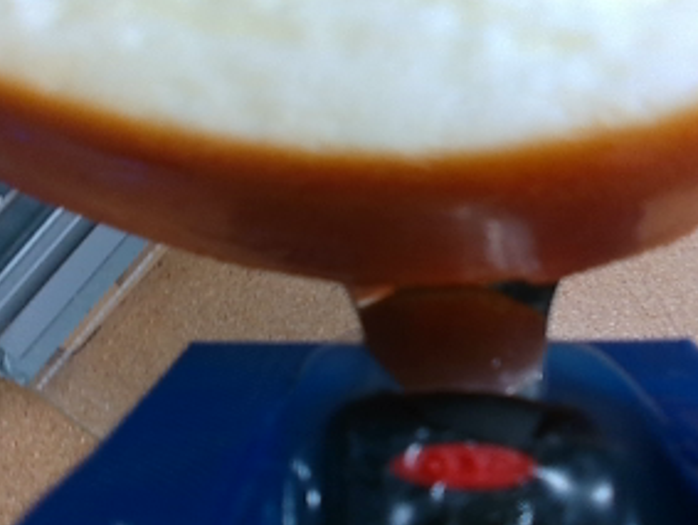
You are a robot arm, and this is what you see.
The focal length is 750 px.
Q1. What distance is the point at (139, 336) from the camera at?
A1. 42.4cm.

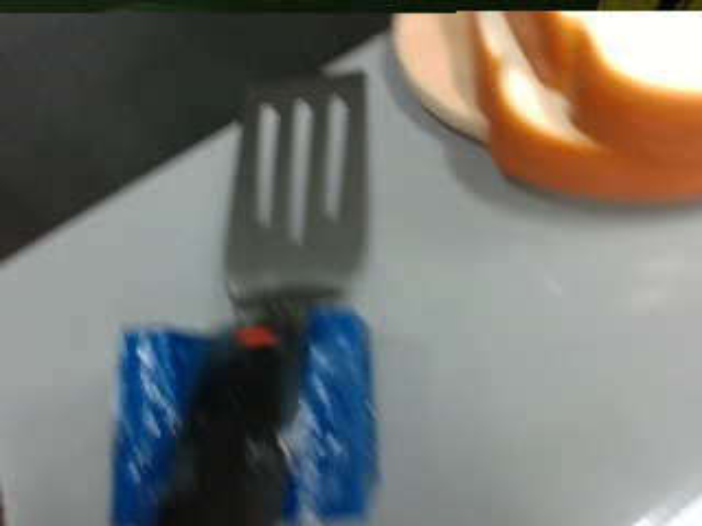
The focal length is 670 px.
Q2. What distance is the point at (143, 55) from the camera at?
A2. 38.4cm.

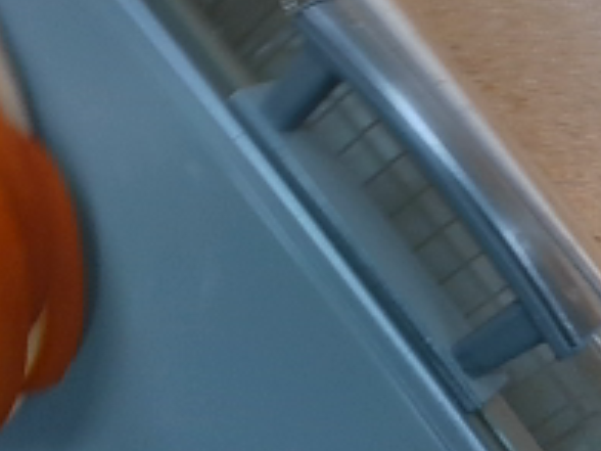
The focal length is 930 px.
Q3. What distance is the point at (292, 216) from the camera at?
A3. 30.7cm.

